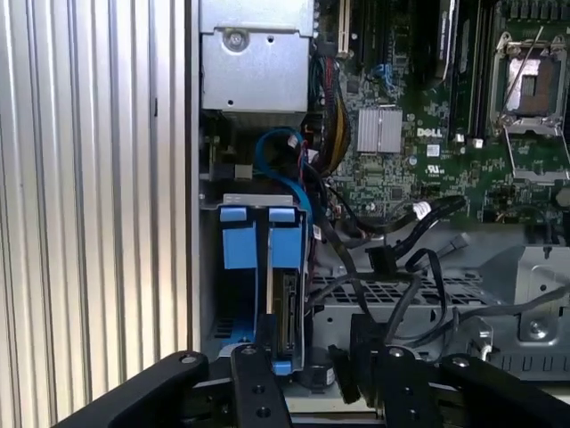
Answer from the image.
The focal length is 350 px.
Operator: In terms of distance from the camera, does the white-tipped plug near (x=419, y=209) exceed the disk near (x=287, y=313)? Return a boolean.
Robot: true
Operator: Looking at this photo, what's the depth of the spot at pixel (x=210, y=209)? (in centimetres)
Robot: The spot at pixel (x=210, y=209) sits about 22.6 cm away.
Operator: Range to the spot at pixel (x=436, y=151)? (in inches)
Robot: Around 14.2 in.
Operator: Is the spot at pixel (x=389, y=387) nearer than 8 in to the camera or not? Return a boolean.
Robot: true
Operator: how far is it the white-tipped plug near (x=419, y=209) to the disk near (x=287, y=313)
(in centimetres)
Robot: Estimated: 19.9 cm.
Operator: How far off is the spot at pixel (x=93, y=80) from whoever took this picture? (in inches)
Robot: 14.2 in.
